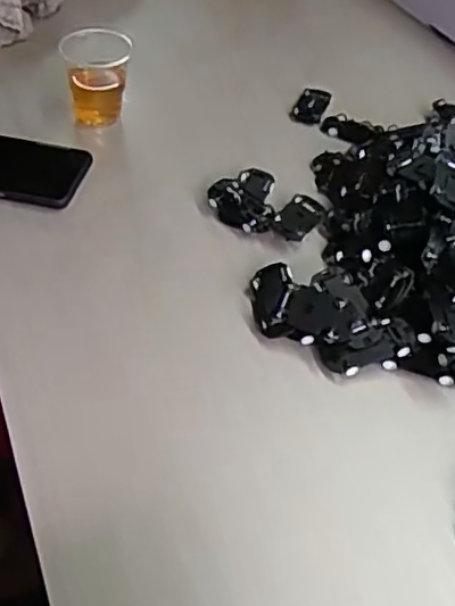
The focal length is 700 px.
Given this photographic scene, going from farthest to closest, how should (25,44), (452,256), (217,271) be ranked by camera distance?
1. (25,44)
2. (217,271)
3. (452,256)

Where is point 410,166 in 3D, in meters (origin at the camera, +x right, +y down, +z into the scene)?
(0.145, -0.110, 0.561)

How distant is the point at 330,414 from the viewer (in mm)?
470

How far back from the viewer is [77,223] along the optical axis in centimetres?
57.8

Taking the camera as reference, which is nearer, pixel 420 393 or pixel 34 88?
pixel 420 393

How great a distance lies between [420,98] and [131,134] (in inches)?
12.86

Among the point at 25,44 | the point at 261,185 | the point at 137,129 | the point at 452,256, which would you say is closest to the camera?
the point at 452,256

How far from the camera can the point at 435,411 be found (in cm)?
48.2

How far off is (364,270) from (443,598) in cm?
22.6

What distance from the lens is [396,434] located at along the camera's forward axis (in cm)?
46.3

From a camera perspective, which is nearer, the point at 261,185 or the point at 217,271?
the point at 217,271

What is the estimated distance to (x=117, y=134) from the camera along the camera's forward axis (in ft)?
2.157

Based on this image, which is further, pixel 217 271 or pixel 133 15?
pixel 133 15

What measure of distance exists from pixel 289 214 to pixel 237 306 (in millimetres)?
111

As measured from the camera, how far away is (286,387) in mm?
481

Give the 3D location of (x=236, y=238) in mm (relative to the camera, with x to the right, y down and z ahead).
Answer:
(7, -54, 574)

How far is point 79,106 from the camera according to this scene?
25.77 inches

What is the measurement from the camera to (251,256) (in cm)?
56.2

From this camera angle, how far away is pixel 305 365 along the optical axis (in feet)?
1.630

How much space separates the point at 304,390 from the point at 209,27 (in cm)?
52.5

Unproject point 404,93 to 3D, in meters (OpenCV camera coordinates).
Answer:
(0.197, -0.235, 0.777)

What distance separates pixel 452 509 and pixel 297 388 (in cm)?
11.7

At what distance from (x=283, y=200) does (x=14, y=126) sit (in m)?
0.258
